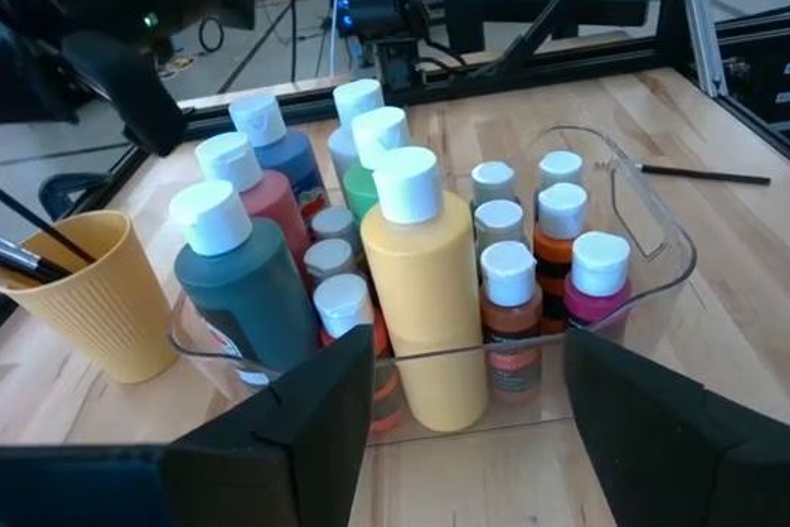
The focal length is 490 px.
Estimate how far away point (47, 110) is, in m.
0.27
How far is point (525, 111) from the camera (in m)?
0.60
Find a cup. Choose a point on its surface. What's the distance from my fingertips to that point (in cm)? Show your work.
Where the fingertips would meet: pixel (471, 346), depth ≈ 11.0 cm
Cup: pixel (103, 307), depth ≈ 30.3 cm
Forward = object depth − fingertip depth = 30.3 − 11.0 = 19.3 cm
Right of the fingertips ≈ -21.3 cm
Down from the fingertips ≈ 1.0 cm
Total distance = √(forward² + right² + down²) = √(19.3² + (-21.3)² + 1.0²) = 28.8 cm
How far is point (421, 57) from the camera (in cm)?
69.8
